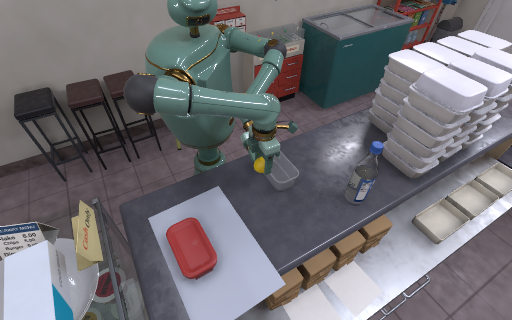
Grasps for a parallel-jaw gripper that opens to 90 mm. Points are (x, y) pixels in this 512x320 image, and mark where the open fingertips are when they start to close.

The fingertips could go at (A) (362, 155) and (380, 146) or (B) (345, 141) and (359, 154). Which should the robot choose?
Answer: A

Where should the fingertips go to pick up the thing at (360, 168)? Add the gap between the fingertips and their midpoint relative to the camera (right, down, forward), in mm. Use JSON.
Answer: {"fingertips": [[362, 150], [384, 159]], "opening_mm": 62, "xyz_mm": [321, -14, 745]}

